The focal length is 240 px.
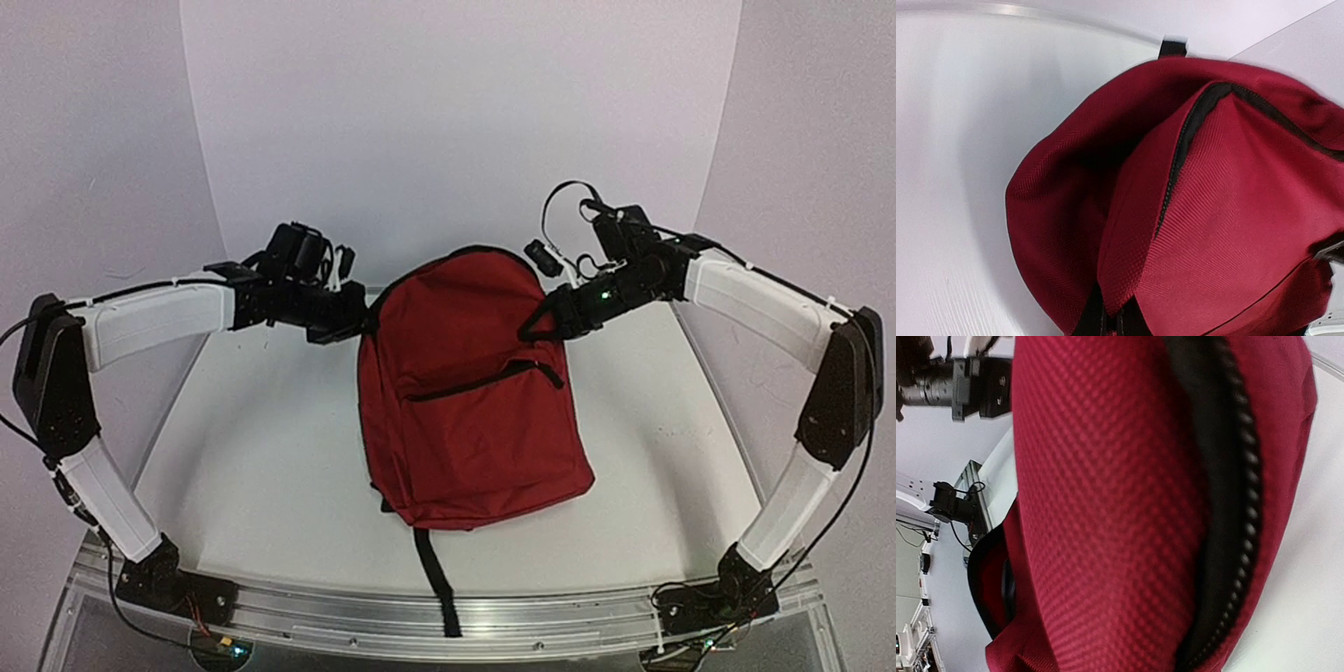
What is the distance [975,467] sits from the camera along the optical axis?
0.68 metres

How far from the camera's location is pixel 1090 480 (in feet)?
0.17

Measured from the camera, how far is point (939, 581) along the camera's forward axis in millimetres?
645

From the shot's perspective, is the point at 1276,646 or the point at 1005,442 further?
the point at 1005,442

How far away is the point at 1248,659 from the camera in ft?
0.75

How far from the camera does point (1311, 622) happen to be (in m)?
0.20

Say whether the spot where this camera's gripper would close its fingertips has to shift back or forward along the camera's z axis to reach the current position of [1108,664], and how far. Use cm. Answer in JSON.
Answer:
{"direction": "back", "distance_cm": 4.1}

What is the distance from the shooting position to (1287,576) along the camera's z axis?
9.30 inches

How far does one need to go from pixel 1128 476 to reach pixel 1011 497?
22.05 inches

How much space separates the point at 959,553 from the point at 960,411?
56.9cm

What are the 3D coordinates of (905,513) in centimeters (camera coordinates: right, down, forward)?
(-72.9, 3.0, 62.0)

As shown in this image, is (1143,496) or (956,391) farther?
(956,391)

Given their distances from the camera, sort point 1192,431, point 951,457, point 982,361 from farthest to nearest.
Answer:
point 951,457
point 982,361
point 1192,431

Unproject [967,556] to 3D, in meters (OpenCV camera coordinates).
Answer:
(-0.407, 0.144, 0.573)

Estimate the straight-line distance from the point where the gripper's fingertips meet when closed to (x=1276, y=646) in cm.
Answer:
26.2

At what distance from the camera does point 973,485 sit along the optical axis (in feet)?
2.11

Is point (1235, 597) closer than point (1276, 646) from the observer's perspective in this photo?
Yes

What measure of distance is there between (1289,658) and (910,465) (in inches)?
37.97

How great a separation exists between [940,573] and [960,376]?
0.74 m

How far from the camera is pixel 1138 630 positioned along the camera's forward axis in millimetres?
51

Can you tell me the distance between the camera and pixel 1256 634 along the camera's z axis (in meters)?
0.23

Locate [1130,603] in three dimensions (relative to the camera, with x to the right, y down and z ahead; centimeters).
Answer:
(0.3, 2.2, 5.1)

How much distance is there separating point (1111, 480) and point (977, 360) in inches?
8.72

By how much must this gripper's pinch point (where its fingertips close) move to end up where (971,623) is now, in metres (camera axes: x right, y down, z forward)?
(-0.373, 0.255, 0.402)

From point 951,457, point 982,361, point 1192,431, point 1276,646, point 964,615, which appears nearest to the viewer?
point 1192,431

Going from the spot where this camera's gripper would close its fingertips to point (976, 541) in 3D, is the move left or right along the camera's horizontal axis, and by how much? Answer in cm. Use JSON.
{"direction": "left", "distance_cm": 36.0}

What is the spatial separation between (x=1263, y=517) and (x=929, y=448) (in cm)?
80.1
